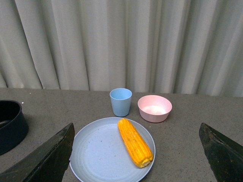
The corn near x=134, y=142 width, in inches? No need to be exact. 2 inches
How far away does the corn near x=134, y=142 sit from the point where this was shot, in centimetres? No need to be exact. 38 centimetres
